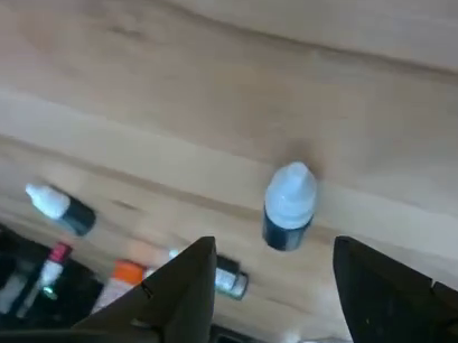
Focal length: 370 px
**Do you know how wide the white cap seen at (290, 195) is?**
1.6 centimetres wide.

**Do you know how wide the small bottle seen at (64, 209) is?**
1.9 centimetres wide.

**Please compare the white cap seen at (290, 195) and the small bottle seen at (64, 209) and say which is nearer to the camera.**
It's the white cap.

